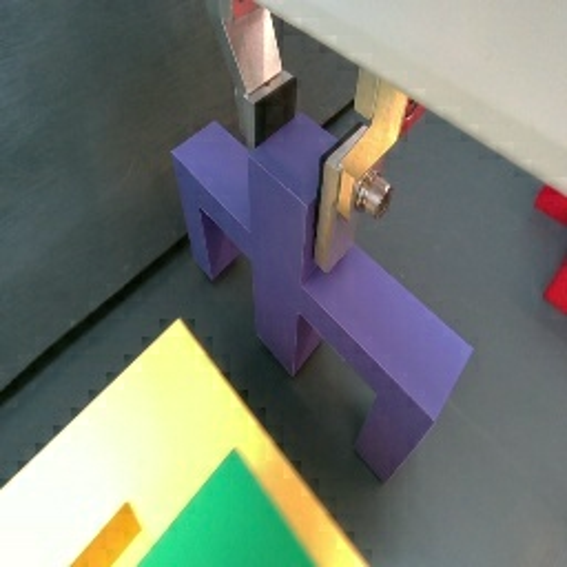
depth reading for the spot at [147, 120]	232mm.
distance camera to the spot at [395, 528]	165mm.
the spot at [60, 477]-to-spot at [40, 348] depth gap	76mm.
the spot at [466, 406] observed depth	192mm.
